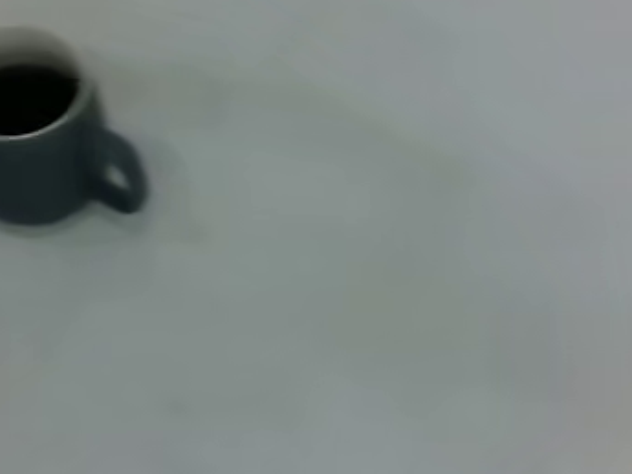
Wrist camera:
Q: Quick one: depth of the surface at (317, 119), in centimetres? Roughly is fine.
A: about 72cm
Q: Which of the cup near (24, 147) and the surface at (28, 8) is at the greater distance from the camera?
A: the surface at (28, 8)
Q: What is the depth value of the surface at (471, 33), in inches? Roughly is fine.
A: about 31in
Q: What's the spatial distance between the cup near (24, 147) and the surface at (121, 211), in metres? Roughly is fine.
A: about 0.09m
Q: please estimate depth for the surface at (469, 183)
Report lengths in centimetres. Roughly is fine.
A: about 71cm
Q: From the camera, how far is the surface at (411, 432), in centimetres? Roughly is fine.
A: about 62cm
